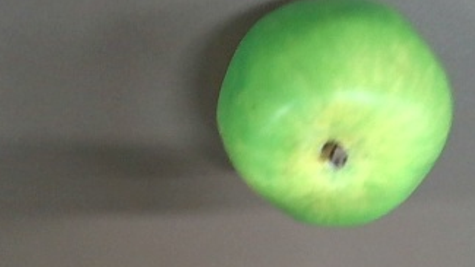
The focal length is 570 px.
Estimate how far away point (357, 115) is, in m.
0.171
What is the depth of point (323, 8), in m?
0.188
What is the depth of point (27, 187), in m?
0.264
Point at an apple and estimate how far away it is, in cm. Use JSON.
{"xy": [333, 110], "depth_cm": 17.1}
